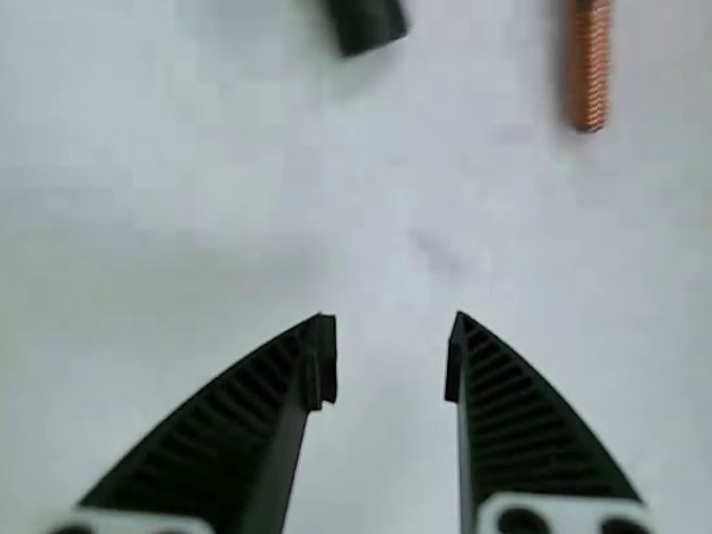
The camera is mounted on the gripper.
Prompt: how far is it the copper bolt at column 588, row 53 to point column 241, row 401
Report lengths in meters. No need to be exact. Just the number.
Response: 0.12

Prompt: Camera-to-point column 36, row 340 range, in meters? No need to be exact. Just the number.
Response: 0.19

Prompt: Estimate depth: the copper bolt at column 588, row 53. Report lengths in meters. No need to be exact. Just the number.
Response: 0.14

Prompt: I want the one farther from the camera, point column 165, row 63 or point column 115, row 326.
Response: point column 115, row 326

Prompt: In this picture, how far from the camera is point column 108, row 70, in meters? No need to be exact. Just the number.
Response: 0.16

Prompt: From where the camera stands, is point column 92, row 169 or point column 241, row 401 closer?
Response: point column 241, row 401

